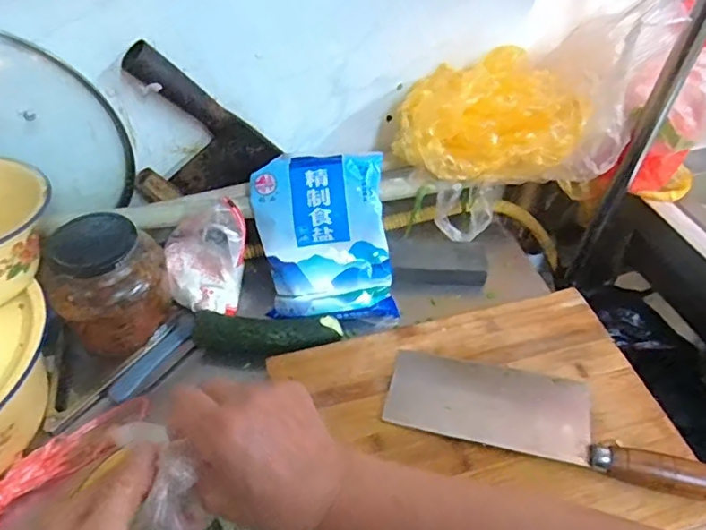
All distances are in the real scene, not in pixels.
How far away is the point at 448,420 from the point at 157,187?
40.2cm

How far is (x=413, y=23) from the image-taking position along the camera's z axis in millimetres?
612

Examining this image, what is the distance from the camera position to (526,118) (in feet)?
1.969

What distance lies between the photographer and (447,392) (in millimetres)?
536

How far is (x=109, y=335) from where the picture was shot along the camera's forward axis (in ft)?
1.841

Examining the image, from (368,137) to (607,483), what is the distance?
1.470 ft

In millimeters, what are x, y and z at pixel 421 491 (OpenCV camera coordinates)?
(38, 125, 307)

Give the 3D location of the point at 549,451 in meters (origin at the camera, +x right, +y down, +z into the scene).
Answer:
(0.175, 0.166, 0.497)

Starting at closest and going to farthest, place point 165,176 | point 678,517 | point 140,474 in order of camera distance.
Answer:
point 140,474, point 678,517, point 165,176

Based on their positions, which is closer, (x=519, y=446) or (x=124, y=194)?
(x=519, y=446)

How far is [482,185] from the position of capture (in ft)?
2.150

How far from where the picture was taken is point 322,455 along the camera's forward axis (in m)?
0.318

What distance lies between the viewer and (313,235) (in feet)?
2.006

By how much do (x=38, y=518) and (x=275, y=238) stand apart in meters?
0.342

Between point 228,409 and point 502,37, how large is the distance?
1.802 feet

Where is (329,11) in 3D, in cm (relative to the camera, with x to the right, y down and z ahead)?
(-2.5, -26.4, 58.1)

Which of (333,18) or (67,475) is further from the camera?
(333,18)

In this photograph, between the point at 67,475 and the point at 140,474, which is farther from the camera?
the point at 67,475

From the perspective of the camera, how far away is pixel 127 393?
56.5 cm

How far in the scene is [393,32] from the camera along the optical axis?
2.014ft

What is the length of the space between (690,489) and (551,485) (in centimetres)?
11.1

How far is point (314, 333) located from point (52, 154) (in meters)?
0.344

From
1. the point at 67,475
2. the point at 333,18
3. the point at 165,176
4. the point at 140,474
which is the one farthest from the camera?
the point at 165,176
